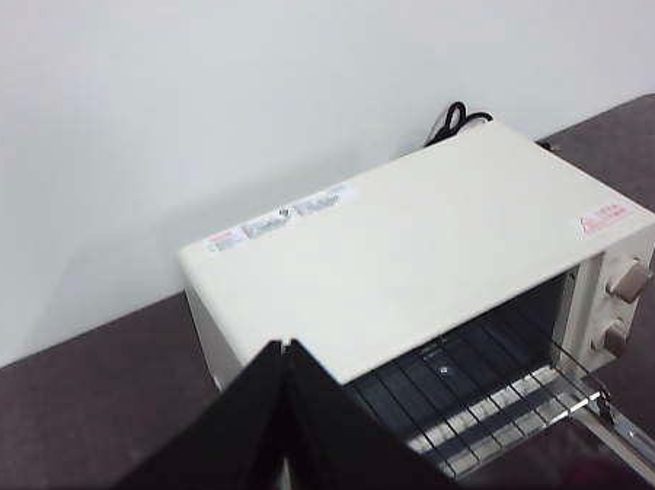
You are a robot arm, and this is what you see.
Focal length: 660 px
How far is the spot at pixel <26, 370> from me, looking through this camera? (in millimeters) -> 769 millimeters
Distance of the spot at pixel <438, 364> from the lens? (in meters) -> 0.670 meters
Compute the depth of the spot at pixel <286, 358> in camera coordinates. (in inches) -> 4.7 inches
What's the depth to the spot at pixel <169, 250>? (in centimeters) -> 80.6 centimeters
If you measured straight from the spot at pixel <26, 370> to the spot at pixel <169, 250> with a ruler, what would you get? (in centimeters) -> 21.8 centimeters
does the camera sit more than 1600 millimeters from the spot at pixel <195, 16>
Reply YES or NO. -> NO
